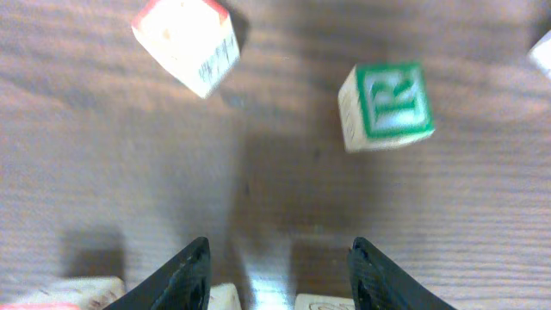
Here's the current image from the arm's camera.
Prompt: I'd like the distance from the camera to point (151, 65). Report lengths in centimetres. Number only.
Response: 14.3

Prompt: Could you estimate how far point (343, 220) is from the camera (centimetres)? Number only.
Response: 13.3

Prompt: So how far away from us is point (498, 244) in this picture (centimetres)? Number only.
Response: 13.2

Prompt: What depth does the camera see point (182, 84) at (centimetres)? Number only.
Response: 14.2

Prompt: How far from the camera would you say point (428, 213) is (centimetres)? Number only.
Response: 13.4

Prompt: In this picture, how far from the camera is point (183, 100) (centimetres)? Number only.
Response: 14.1

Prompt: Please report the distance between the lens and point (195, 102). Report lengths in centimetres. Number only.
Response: 14.1

